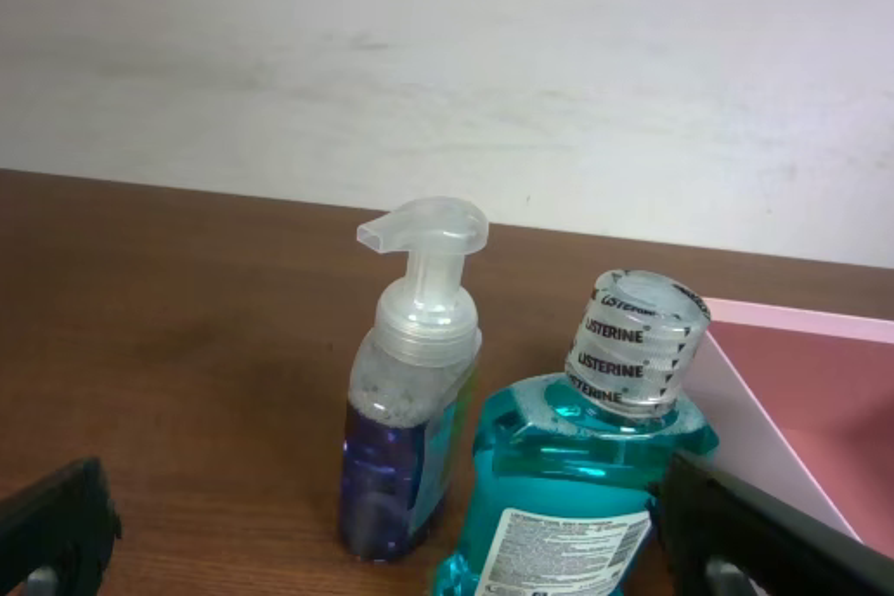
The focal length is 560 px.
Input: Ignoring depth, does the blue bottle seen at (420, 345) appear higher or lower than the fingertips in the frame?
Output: higher
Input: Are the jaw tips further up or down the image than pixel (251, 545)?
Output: up
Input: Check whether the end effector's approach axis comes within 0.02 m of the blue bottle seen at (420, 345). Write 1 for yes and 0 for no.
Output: 0
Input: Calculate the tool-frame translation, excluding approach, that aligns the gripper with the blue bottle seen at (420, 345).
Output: 0.012 m right, 0.042 m down
